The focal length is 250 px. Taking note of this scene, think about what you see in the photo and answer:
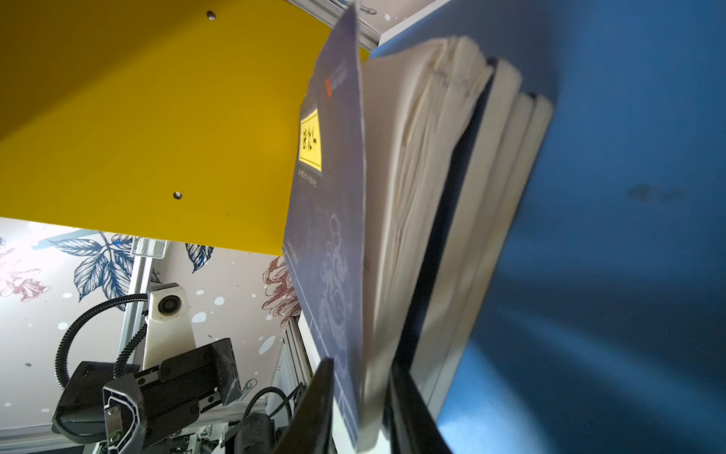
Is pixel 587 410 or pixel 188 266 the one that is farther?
pixel 188 266

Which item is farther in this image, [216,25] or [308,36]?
[308,36]

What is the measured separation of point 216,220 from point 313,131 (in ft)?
0.43

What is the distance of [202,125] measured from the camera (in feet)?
0.65

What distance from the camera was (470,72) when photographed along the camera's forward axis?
6.8 cm

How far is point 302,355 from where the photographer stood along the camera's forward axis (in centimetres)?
62.7

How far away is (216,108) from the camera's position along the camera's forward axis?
200 mm

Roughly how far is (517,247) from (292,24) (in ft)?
0.75

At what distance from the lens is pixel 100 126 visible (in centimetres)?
17.5

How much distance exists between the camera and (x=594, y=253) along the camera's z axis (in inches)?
2.97

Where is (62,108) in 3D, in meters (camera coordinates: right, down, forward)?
(-0.194, -0.070, 0.165)

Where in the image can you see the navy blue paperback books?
(330, 235)

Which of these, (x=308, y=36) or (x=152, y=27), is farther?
(x=308, y=36)

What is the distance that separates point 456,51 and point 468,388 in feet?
0.36

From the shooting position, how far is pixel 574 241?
0.262 ft

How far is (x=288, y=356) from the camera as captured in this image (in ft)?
2.32

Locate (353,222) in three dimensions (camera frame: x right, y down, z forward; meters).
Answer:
(-0.003, 0.000, 0.084)

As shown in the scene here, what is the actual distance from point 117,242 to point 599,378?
0.75 m
